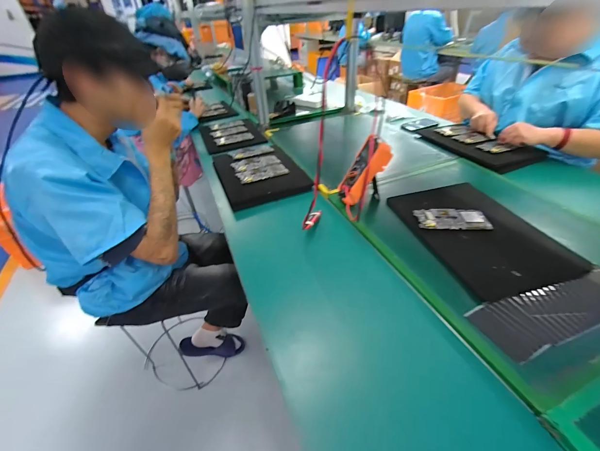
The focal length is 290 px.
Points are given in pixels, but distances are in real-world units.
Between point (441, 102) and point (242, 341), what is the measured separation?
2473 mm

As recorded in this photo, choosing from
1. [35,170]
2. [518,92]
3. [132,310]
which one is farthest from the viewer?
[518,92]

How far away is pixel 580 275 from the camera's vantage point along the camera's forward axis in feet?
1.748

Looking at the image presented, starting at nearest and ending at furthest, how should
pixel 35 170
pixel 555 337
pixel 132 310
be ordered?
pixel 555 337, pixel 35 170, pixel 132 310

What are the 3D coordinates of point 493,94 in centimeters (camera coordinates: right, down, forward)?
(68.3, -46.2, 100.4)

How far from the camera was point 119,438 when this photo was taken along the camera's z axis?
4.018 ft

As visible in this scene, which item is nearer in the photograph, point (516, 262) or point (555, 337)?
point (555, 337)

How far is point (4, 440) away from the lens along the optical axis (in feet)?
3.491

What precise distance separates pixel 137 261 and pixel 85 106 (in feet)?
1.261

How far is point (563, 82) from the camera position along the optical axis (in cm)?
85.6

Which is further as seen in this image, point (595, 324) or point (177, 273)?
point (177, 273)

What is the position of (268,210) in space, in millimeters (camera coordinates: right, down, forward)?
(-86, -41, 782)

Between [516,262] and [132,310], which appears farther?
[132,310]

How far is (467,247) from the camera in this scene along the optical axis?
596 mm

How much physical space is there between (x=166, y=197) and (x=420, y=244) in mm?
571

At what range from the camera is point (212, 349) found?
1163mm

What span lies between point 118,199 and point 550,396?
80.8 cm

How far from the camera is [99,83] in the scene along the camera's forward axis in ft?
1.749

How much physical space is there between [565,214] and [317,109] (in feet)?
3.356

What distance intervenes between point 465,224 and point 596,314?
0.258 meters

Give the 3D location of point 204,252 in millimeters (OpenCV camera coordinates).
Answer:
(-347, 97, 1031)

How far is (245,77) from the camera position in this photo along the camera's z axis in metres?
1.329

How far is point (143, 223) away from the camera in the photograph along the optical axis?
646 millimetres
